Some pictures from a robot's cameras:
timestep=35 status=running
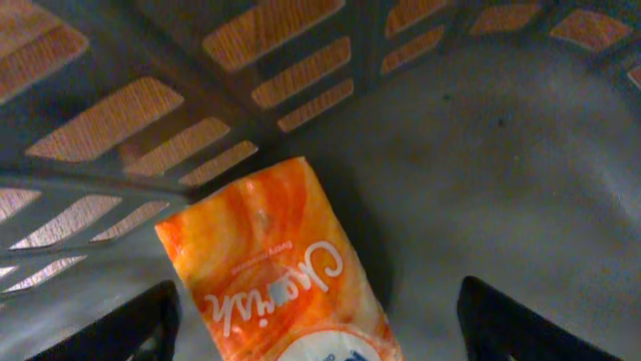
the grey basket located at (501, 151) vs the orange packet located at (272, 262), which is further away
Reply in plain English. The grey basket.
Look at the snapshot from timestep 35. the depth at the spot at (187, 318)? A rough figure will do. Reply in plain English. That's 13 cm.
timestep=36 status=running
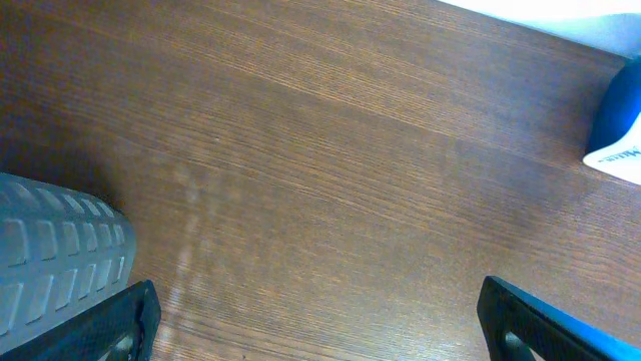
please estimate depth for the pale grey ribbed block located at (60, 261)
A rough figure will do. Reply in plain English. It's 20 cm away.
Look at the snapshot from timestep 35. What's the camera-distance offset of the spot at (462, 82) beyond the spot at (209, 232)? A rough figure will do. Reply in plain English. About 3 cm further away.
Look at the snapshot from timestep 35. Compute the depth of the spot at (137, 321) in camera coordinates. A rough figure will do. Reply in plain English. Maybe 7 cm.
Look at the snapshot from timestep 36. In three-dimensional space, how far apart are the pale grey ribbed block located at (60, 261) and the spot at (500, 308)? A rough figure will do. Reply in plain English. ~24 cm
